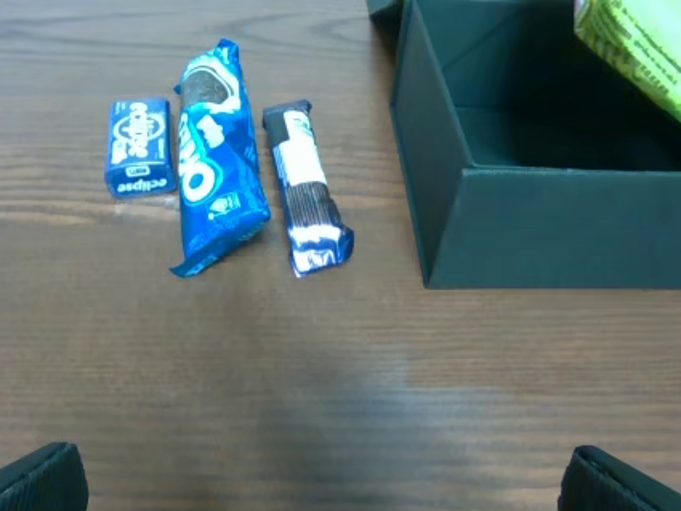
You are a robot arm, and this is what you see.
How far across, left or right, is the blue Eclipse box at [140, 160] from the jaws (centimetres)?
Best guess: 10.6 cm left.
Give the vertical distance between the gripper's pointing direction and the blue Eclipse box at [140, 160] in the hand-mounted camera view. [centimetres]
Offset is 0.6 cm up.
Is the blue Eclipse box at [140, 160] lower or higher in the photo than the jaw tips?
The blue Eclipse box at [140, 160] is higher in the photo.
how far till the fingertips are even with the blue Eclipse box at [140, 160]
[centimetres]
Around 23.6 cm to go.
